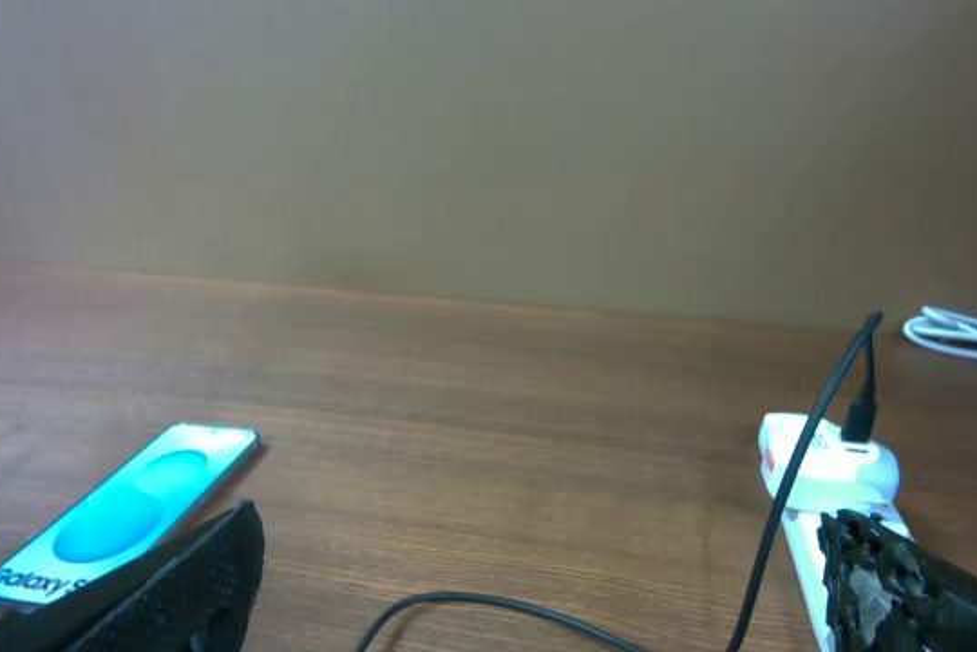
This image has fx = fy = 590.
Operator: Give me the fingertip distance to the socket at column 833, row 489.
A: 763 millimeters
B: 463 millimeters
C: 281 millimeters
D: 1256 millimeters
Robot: C: 281 millimeters
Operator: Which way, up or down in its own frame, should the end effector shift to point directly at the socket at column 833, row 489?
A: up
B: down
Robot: B: down
